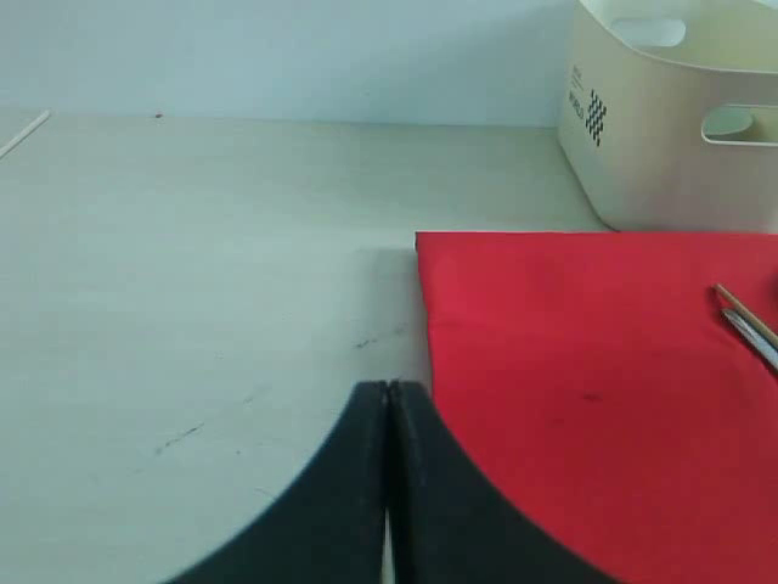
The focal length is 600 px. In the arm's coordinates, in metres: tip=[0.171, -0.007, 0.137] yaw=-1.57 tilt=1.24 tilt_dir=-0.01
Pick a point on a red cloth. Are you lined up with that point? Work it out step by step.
Red cloth: at (598, 388)
Going straight down, the gripper lands: below the image
Gap right in the image ≈ 0.123 m
Gap up in the image ≈ 0.147 m
Image right, in the arm's axes = (cos(yaw), sin(yaw)) = (cos(-1.57), sin(-1.57)) = (0.001, -1.000)
Image up, in the arm's axes = (-sin(yaw), cos(yaw)) = (1.000, 0.001)
Move = gap right * image right + gap up * image up = 0.123 * (0.001, -1.000) + 0.147 * (1.000, 0.001) = (0.147, -0.123) m
Goal = tip + move = (0.171, -0.007) + (0.147, -0.123) = (0.318, -0.130) m
Distance to move = sqrt(0.147^2 + (-0.123)^2) = 0.192 m
Lined up (within 0.02 m)? 0.192 >= 0.02, so no
